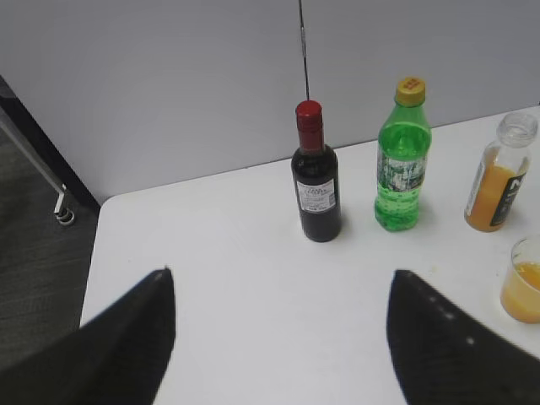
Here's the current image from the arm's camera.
Operator: how far in front of the tool tip is the green bottle, along the approach
Robot: approximately 36 cm
Operator: Should the jaws be shifted right to match up with the green bottle? True or false?
Robot: true
